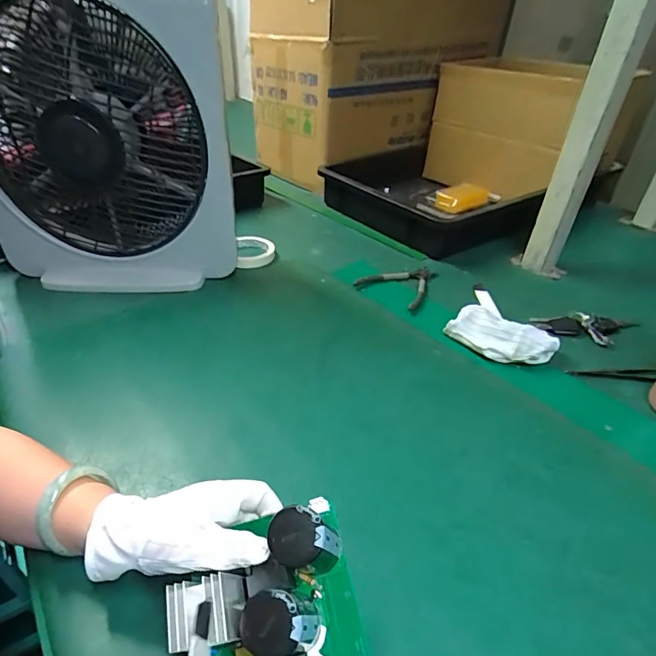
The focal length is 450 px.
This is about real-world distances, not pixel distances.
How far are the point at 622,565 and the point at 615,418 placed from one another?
0.621ft

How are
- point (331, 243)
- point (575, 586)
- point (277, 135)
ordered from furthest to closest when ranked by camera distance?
point (277, 135) → point (331, 243) → point (575, 586)

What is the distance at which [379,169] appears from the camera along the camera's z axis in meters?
1.22

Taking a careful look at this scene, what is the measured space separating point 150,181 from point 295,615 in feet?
1.91

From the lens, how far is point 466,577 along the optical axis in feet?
1.15

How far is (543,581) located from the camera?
1.157 feet

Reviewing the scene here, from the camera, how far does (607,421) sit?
0.51 metres

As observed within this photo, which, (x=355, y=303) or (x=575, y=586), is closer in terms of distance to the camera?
(x=575, y=586)

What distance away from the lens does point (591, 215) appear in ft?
3.28

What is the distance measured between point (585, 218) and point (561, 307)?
377 millimetres

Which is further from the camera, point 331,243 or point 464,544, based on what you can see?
point 331,243

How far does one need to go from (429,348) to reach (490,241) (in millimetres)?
358

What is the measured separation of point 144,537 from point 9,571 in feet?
1.58

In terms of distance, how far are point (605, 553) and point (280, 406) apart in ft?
1.07

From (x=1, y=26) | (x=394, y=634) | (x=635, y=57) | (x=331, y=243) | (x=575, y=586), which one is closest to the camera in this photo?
(x=394, y=634)

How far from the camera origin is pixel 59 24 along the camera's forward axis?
20.82 inches

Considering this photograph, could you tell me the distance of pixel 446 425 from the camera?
48.8 centimetres

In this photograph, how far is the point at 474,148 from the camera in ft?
3.42

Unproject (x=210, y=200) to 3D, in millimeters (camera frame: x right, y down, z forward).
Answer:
(-173, -178, 653)

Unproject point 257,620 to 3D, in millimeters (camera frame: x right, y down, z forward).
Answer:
(-38, 159, 221)

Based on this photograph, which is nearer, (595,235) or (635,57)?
(635,57)

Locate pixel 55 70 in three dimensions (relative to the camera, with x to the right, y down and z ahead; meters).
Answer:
(-0.328, -0.302, 0.542)

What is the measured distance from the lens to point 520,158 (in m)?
0.96
